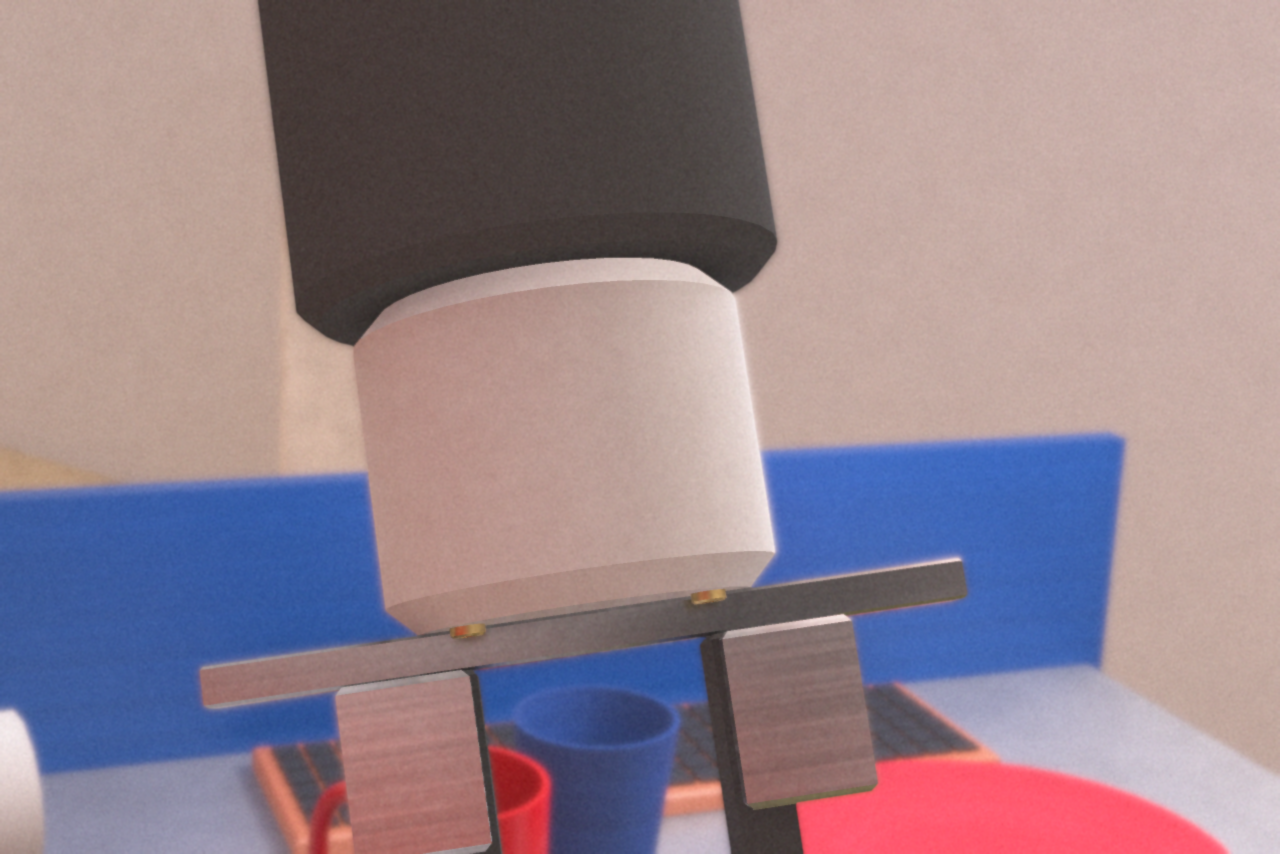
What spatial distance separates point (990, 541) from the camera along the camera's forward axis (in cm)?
133.3

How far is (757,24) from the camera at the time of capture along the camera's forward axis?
3.303 m

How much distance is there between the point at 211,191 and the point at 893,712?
319.4 centimetres

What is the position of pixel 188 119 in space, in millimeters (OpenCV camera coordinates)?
(-974, -664, 4163)

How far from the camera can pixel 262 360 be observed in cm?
415.1

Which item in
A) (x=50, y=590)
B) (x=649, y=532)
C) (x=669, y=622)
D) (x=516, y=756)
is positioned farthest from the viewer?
(x=50, y=590)

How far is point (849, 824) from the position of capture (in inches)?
42.78

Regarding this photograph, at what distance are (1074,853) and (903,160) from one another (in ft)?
7.292

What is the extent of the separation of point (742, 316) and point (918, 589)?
3150 mm

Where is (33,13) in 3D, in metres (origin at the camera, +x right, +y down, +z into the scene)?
(-1.385, -0.944, 4.404)

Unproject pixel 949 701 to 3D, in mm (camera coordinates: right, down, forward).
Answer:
(209, 186, 1305)

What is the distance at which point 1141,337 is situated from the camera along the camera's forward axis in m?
2.995

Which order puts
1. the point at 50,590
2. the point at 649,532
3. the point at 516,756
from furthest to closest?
the point at 50,590 → the point at 516,756 → the point at 649,532

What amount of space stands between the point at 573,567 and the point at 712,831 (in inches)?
34.11

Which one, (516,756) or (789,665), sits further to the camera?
(516,756)

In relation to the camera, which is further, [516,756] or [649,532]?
[516,756]

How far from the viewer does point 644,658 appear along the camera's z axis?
125.3 cm

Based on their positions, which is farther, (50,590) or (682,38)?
(50,590)

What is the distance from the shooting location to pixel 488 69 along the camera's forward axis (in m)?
0.254

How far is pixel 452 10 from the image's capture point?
0.838ft

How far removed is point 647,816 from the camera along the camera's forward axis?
950 millimetres

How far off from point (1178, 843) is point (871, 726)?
0.212 metres

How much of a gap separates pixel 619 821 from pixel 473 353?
0.712m
